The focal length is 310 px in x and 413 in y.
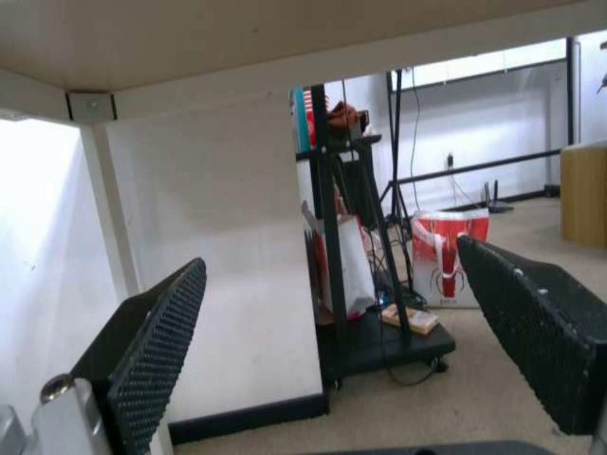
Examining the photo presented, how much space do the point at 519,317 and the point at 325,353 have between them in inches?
38.30

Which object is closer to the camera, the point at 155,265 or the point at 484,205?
the point at 155,265

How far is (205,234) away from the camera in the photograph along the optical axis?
822 mm

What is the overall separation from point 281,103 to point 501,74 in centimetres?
260.4

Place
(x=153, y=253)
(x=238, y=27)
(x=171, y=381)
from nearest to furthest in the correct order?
1. (x=171, y=381)
2. (x=238, y=27)
3. (x=153, y=253)

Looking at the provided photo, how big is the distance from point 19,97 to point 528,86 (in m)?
3.59

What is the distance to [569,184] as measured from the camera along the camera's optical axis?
1.78 metres

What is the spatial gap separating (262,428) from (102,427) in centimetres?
90.8

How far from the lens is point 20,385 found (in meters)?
0.87

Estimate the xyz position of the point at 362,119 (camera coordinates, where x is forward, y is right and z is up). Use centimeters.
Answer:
(101.0, 18.7, 27.9)

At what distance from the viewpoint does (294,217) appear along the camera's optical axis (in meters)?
0.83

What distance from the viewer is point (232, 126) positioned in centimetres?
79.1

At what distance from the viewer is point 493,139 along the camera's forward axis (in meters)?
2.94

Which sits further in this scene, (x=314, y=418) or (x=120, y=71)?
(x=314, y=418)

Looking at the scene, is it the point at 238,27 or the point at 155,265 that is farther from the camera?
the point at 155,265

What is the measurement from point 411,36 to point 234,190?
499 mm

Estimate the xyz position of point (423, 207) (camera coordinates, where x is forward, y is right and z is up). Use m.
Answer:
(2.992, 1.141, 0.183)

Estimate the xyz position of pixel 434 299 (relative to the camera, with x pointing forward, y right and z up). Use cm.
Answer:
(134.2, 55.8, -21.9)

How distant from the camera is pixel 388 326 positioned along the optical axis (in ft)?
3.60

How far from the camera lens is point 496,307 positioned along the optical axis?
0.10 m

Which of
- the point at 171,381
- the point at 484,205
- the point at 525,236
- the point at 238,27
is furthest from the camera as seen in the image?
the point at 484,205

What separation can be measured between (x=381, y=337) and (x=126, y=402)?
103.1cm

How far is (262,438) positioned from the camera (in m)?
0.85
